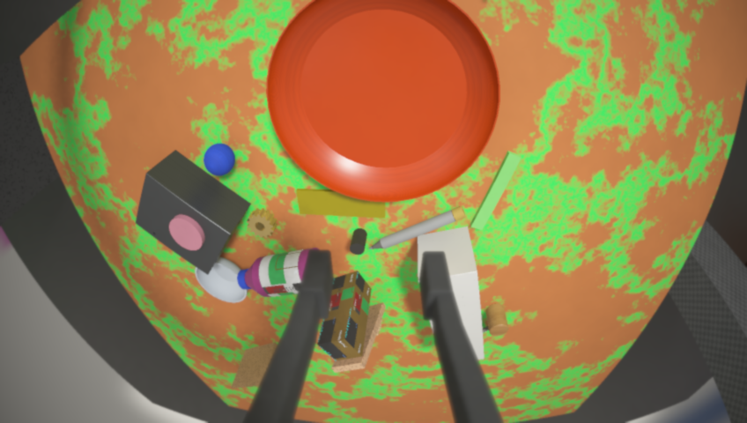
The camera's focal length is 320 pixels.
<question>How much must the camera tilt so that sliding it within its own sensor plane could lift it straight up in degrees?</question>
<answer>55 degrees.</answer>
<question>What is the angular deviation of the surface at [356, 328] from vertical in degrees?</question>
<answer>0 degrees.</answer>
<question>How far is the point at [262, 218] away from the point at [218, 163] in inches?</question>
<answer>3.8 inches.</answer>
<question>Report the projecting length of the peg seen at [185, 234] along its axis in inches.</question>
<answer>0.3 inches.</answer>
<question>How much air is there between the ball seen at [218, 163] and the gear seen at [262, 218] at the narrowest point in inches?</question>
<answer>2.6 inches.</answer>
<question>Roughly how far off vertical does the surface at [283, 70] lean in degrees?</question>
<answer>45 degrees.</answer>
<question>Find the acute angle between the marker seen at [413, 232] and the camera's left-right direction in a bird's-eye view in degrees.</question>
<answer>31 degrees.</answer>
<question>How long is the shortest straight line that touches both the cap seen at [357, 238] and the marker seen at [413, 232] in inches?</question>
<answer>0.4 inches.</answer>
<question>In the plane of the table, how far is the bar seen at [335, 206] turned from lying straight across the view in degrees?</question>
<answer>0 degrees.</answer>
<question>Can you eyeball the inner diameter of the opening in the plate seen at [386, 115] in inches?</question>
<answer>8.6 inches.</answer>
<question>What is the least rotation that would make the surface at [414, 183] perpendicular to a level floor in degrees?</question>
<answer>44 degrees.</answer>
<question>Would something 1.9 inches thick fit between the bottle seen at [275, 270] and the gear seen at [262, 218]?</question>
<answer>Nope.</answer>
